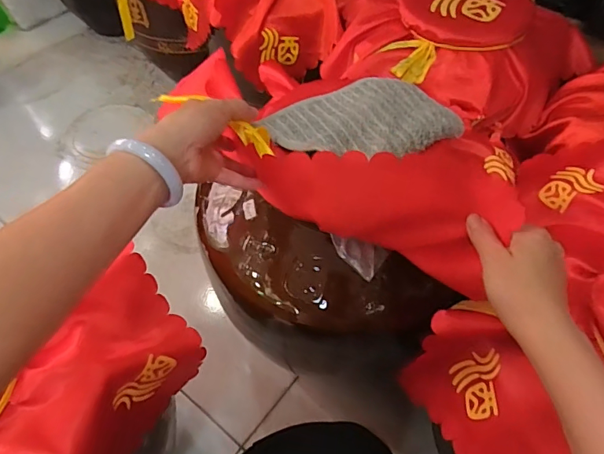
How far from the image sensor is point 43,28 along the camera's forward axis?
137.0 centimetres

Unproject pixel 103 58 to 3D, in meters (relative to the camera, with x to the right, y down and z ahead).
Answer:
(-0.557, -0.473, 1.262)

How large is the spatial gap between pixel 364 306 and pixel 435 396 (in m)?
0.120

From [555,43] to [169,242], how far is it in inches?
30.60

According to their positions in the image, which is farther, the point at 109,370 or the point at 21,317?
the point at 109,370

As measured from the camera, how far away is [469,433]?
16.83 inches

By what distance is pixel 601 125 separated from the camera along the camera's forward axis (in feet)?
1.924

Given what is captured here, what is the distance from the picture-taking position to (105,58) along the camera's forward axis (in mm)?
1263

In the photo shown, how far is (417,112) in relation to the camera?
0.497m

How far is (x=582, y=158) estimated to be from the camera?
52.5 cm

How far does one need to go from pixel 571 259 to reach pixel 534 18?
0.429 meters

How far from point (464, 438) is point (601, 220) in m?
0.261

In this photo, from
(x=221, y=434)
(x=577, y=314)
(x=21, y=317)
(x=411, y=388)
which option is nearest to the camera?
(x=21, y=317)

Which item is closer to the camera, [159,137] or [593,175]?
[159,137]

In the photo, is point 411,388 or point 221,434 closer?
point 411,388

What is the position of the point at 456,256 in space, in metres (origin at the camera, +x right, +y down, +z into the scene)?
(0.138, 0.027, 0.403)

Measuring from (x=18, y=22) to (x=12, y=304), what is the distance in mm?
1465

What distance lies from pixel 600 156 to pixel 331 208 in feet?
1.076

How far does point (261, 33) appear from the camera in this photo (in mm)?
757

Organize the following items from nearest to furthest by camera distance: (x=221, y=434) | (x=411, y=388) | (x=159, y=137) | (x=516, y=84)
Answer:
1. (x=159, y=137)
2. (x=411, y=388)
3. (x=516, y=84)
4. (x=221, y=434)

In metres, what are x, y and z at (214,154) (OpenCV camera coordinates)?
(-0.083, -0.069, 0.430)

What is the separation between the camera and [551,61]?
26.54 inches

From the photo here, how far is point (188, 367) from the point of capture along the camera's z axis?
483 millimetres
